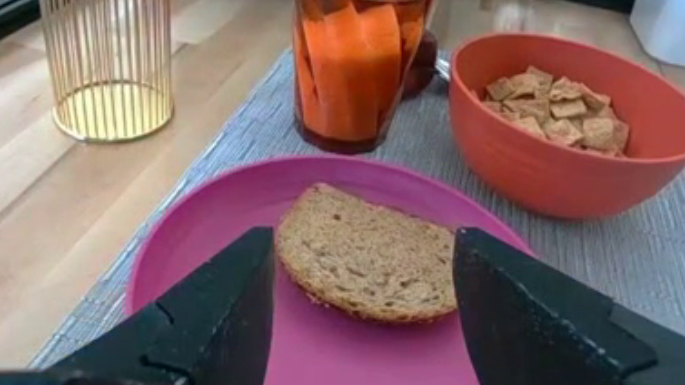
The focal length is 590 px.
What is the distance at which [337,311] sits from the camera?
27.7 centimetres

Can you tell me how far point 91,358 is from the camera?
6.1cm

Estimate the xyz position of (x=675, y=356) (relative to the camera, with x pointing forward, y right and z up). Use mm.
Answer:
(64, 35, -17)

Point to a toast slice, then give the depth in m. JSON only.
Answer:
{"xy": [366, 253], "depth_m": 0.288}

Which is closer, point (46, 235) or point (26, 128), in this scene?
point (46, 235)

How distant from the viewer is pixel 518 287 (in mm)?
82

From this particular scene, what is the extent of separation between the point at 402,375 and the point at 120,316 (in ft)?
0.416

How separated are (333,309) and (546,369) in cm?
20.7

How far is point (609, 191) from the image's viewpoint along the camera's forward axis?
0.311 metres

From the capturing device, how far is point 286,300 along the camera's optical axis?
0.277 metres

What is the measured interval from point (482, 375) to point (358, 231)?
8.05 inches

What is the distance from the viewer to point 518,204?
0.344m

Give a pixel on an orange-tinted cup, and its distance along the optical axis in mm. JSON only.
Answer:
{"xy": [357, 46], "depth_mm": 329}

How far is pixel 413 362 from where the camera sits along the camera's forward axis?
0.865ft

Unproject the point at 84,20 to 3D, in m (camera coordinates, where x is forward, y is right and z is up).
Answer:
(0.312, -0.143, 0.095)

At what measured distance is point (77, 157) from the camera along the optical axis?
34.5 centimetres

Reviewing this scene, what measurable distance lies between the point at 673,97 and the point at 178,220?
1.003 feet

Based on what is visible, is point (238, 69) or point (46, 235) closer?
point (46, 235)

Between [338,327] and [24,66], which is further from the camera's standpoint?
[24,66]
